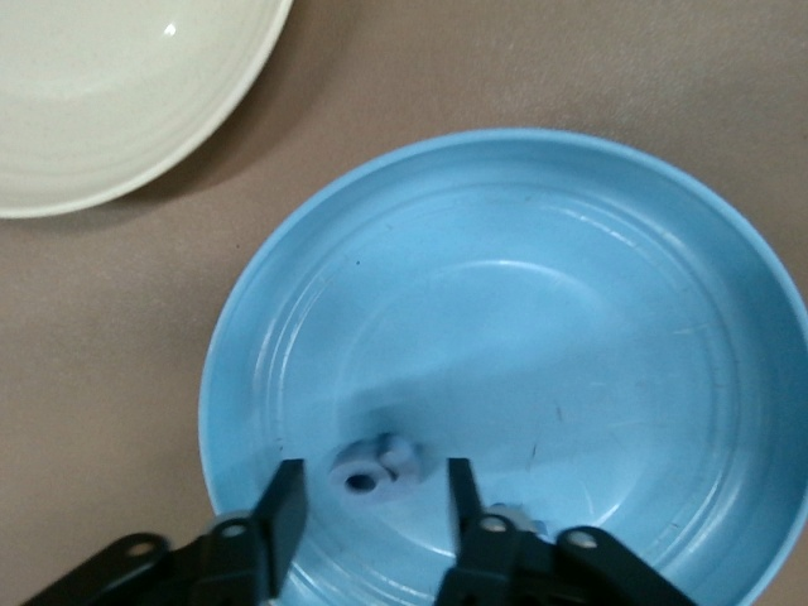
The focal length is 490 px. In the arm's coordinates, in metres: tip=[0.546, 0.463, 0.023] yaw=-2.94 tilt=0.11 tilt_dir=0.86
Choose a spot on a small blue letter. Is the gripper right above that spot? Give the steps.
Small blue letter: at (375, 467)
Spot straight below the gripper: (375, 478)
Gap right in the image ≈ 0.001 m
Gap up in the image ≈ 0.004 m
Image right, in the arm's axes = (cos(yaw), sin(yaw)) = (cos(-2.94), sin(-2.94)) = (-0.980, -0.200)
Image up, in the arm's axes = (-sin(yaw), cos(yaw)) = (0.200, -0.980)
Move = gap right × image right + gap up × image up = 0.001 × (-0.980, -0.200) + 0.004 × (0.200, -0.980) = (0.000, -0.004) m
Goal = tip + move = (0.546, 0.463) + (0.000, -0.004) = (0.546, 0.459) m
Length of the move = √(0.000² + (-0.004)²) = 0.004 m
Lined up (within 0.02 m)? 0.004 < 0.02, so yes
